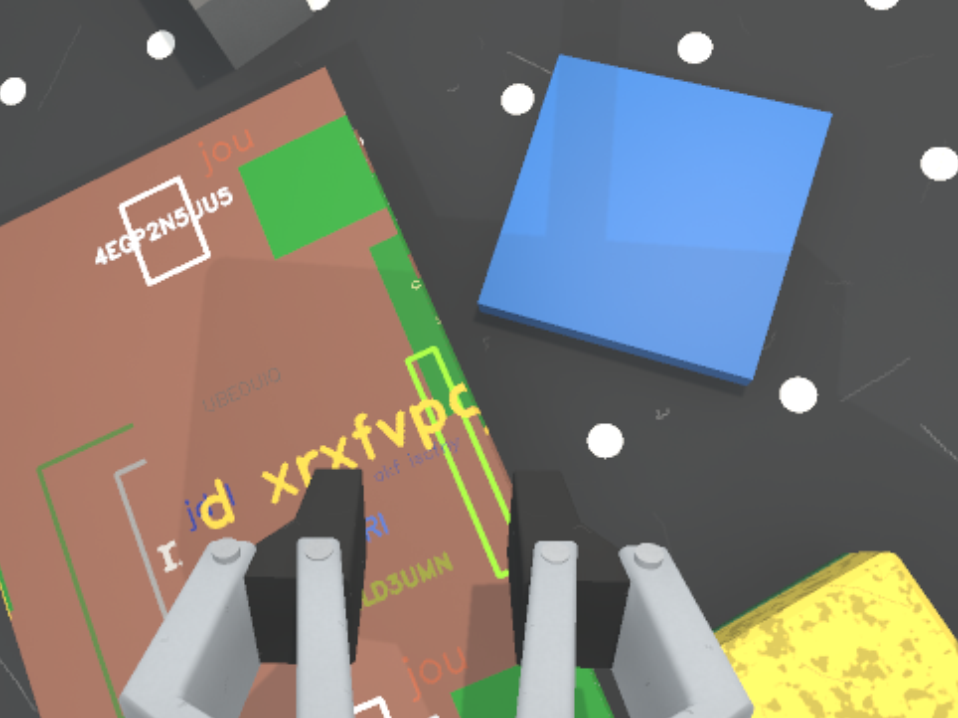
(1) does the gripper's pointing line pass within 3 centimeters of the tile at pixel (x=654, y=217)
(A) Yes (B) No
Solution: B
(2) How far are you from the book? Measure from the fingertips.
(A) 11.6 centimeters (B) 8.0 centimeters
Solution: B
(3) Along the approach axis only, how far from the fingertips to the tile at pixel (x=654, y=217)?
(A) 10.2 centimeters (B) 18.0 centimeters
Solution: A
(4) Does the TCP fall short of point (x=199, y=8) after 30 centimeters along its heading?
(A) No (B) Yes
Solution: A
